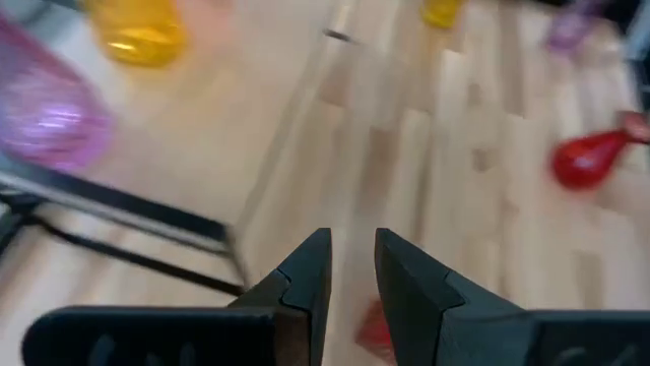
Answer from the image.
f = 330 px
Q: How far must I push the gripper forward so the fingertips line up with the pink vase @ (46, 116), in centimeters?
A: To be level with the pink vase @ (46, 116), the gripper must still advance 8.6 cm.
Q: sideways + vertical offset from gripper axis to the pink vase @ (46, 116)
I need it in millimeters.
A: In the tool frame, pointing the fingers straight at the pink vase @ (46, 116) calls for a shift of 166 mm left and 30 mm up.
